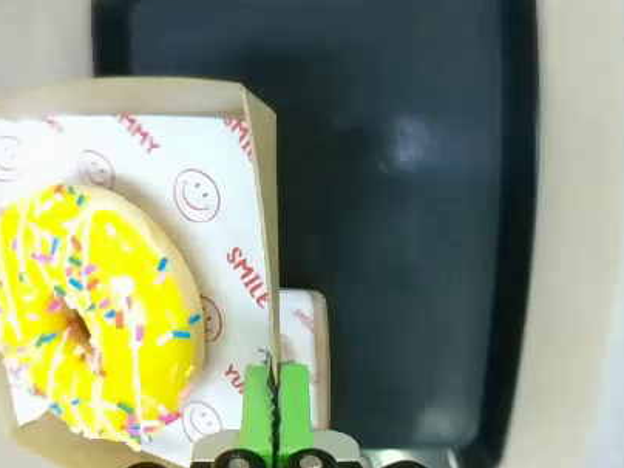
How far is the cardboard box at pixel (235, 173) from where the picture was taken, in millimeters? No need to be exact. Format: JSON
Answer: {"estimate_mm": 157}
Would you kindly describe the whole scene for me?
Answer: A donut with yellow icing and colourful sprinkles sits in an open box lined with white paper printed with red smiley faces and words. The box is partly over a dark tray on a pale surface, and part of another item with similar printing is visible beside it. The green-tipped fingers of a gripper are at the bottom edge, by the side of the box.
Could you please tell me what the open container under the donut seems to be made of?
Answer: Cardboard, with a printed paper liner.
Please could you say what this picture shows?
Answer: It shows a gripper with green fingertips at the edge of a box holding a yellow-iced donut with sprinkles, next to a dark tray.
